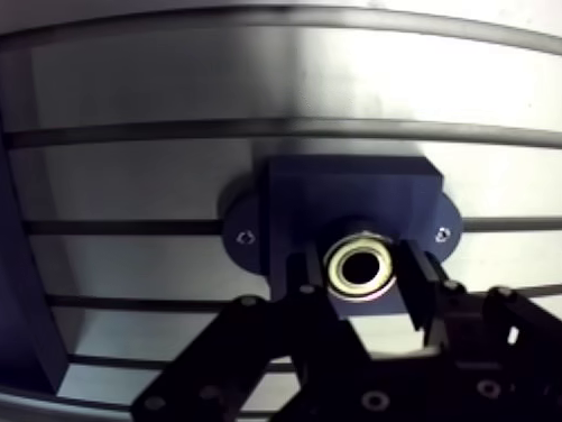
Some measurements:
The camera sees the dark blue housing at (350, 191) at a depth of 177 millimetres.
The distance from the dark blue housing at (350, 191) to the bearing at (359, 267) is 32 millimetres.
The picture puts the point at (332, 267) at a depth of 176 millimetres.
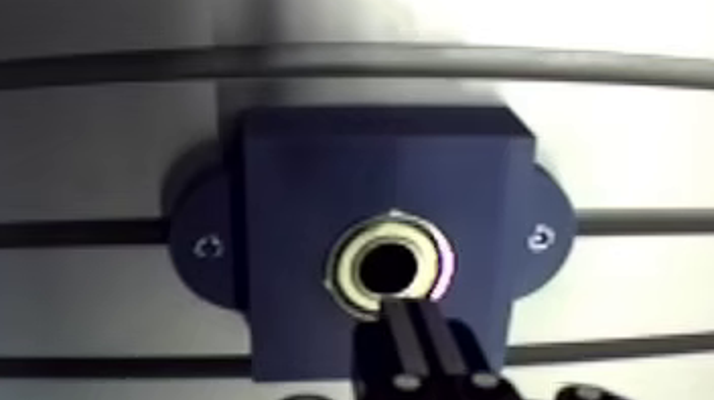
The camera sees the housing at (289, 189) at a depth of 195 millimetres.
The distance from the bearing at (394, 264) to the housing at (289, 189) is 36 millimetres.
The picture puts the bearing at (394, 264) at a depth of 209 millimetres.
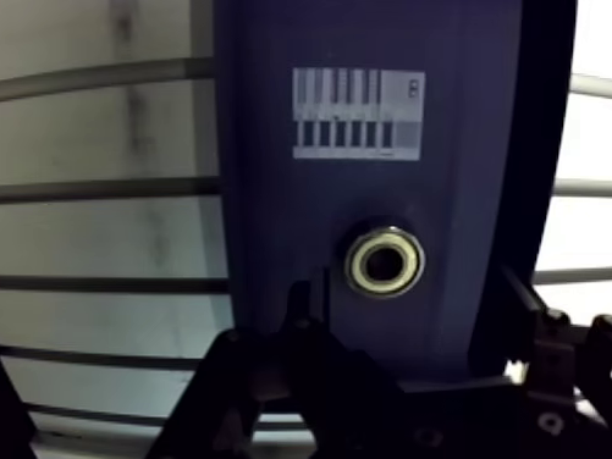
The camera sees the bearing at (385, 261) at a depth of 200 millimetres.
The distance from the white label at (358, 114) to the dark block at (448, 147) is 40 millimetres.
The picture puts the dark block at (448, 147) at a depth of 182 millimetres.
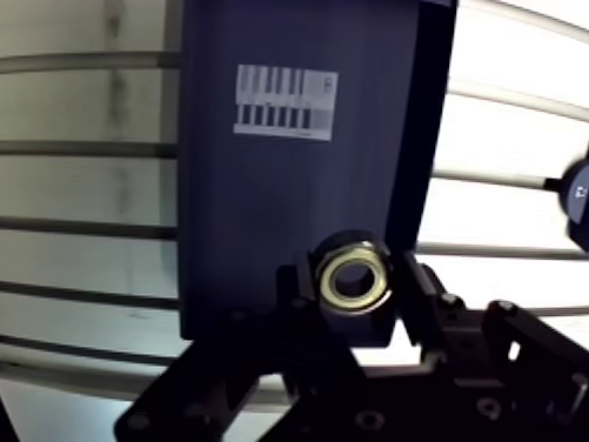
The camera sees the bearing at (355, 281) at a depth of 186 millimetres.
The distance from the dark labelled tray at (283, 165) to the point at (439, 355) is 149 millimetres.
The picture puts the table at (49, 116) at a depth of 223 millimetres.
